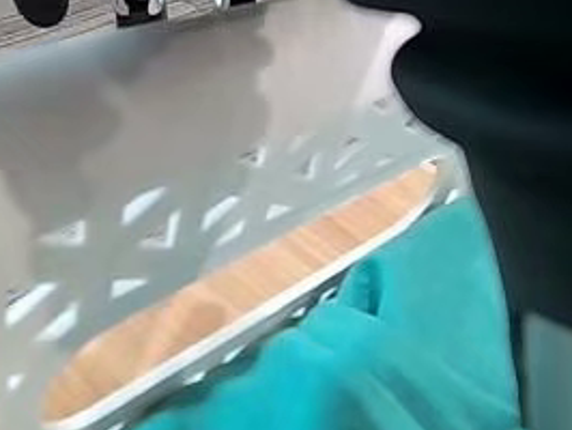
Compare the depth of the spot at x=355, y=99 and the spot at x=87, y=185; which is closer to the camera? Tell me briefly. The spot at x=87, y=185, by the look of it.
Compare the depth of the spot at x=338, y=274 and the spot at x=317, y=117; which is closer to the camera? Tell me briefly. The spot at x=317, y=117, by the look of it.
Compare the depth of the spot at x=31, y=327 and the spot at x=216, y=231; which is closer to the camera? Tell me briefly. The spot at x=31, y=327, by the look of it.
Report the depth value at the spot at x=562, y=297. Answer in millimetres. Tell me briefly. 67 mm from the camera.
